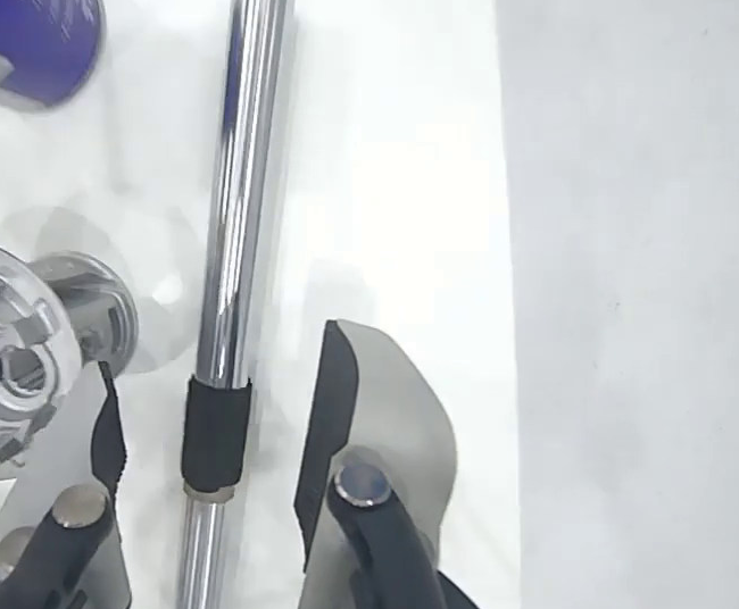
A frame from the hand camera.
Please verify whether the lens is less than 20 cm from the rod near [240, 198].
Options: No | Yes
Yes
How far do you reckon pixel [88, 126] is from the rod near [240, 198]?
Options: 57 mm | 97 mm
57 mm
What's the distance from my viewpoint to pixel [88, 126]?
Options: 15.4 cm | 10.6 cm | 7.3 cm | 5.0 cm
15.4 cm
